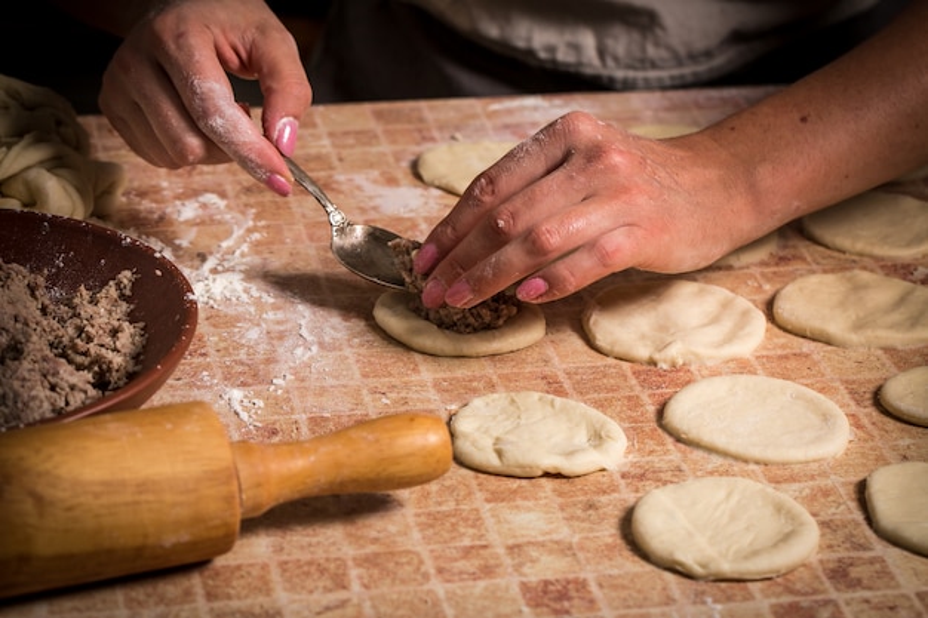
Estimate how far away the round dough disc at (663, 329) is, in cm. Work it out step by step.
Edge pixels: (582, 324), (767, 324)
Actual size: about 8.8 cm
Size in pixels = 767 - 582 = 185 px
Focal length: about 1900 px
Depth = focal length * actual size / size in pixels = 1900 * 8.8 / 185 = 90.4 cm
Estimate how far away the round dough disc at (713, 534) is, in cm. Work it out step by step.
Edge pixels: (630, 528), (819, 528)
Actual size: about 7.7 cm
Size in pixels = 819 - 630 = 189 px
Depth = focal length * actual size / size in pixels = 1900 * 7.7 / 189 = 77.4 cm
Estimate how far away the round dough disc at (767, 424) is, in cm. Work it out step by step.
Edge pixels: (664, 404), (850, 435)
Actual size: about 8.3 cm
Size in pixels = sqrt((850 - 664)^2 + (435 - 404)^2) = 189 px
Depth = focal length * actual size / size in pixels = 1900 * 8.3 / 189 = 83.4 cm
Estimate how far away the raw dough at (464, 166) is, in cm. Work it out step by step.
Edge pixels: (416, 171), (516, 142)
Actual size: about 5.8 cm
Size in pixels = sqrt((516 - 416)^2 + (171 - 142)^2) = 104 px
Depth = focal length * actual size / size in pixels = 1900 * 5.8 / 104 = 106.0 cm
